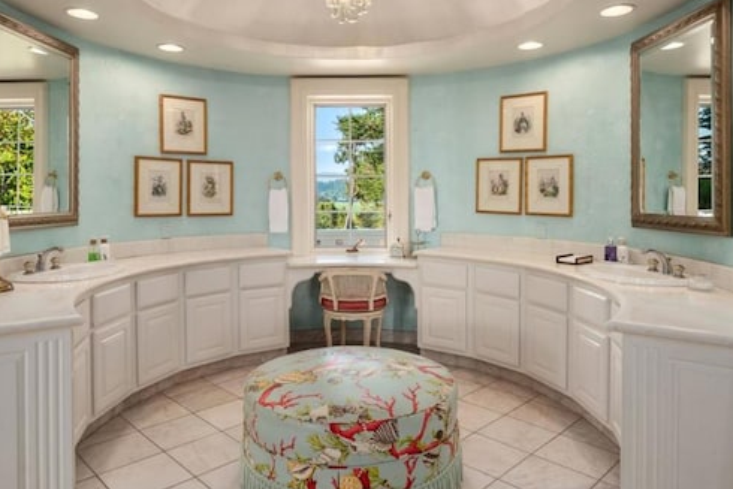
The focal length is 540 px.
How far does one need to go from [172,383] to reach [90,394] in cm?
102

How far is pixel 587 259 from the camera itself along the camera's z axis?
143 inches

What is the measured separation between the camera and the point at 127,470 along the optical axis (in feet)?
8.77

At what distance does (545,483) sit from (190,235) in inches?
124

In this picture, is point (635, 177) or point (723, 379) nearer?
point (723, 379)

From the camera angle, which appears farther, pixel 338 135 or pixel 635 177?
pixel 338 135

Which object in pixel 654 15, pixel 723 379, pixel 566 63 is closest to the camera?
pixel 723 379

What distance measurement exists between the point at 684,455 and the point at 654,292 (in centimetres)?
95

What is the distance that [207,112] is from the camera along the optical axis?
4464mm

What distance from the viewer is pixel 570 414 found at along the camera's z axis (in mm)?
3442

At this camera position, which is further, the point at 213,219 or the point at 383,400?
the point at 213,219

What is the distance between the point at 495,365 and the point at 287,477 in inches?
90.8

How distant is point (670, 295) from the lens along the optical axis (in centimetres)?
256

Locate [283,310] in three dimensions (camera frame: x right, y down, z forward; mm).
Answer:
(-684, 538, 4428)

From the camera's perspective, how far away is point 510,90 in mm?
4427

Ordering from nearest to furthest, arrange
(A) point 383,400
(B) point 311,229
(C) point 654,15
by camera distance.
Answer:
(A) point 383,400, (C) point 654,15, (B) point 311,229

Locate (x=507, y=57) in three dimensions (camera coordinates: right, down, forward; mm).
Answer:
(1089, -1447, 4214)

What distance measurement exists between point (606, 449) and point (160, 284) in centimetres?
285

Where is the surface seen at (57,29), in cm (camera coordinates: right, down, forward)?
(-197, -137, 336)

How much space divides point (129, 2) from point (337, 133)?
87.0 inches

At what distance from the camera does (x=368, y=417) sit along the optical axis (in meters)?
2.15

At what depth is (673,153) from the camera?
3.10 m

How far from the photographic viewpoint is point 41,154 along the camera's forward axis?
10.3ft
